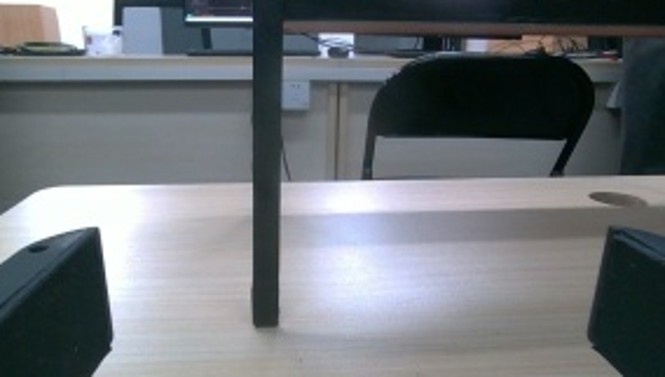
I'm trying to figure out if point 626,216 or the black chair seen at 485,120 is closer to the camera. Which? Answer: The closer one is point 626,216.
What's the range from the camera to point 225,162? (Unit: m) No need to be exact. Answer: Depth: 1.49 m.
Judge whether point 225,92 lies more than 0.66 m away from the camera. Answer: Yes
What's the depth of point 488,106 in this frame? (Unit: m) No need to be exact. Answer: Somewhere near 1.01 m.
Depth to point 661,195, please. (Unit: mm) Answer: It's roughly 543 mm from the lens.
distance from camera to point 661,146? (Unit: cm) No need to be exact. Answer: 135 cm.
